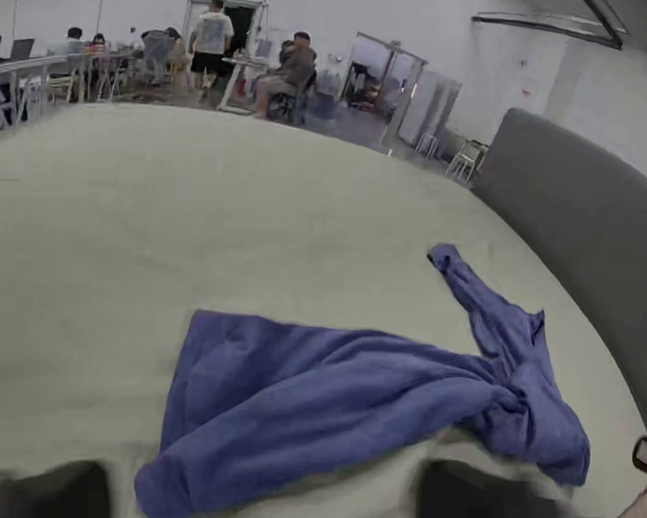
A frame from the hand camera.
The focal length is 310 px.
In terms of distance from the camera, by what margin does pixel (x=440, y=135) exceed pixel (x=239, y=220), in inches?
It's 226.8 inches farther away.
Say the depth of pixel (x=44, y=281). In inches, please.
Estimated at 9.6 inches.
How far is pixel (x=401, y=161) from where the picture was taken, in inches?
53.7 inches.
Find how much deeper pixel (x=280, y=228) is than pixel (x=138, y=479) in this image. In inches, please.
The gap is 13.8 inches.
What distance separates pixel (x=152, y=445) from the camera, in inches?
About 6.6 inches.
